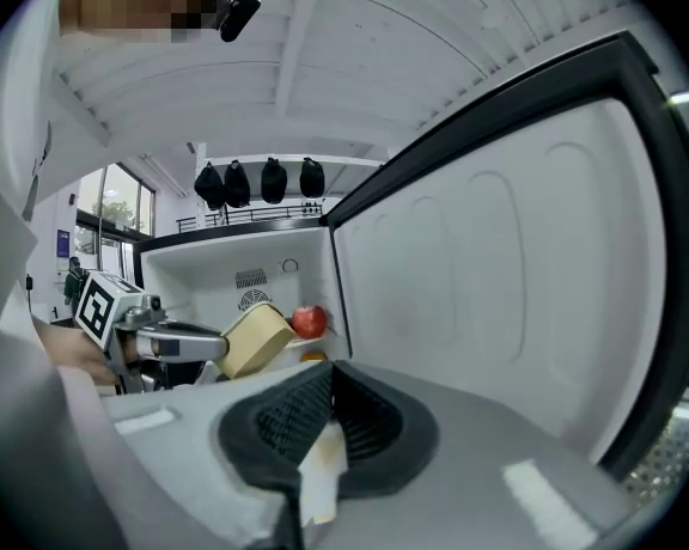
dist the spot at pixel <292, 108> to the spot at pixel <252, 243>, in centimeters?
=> The distance is about 205.6 cm.
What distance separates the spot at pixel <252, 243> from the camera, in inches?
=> Maybe 14.1 in.
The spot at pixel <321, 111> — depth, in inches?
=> Estimated at 64.7 in.
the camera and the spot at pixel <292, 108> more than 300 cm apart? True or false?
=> False
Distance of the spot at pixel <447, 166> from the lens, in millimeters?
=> Somewhere near 132 mm.
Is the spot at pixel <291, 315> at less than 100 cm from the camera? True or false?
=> True
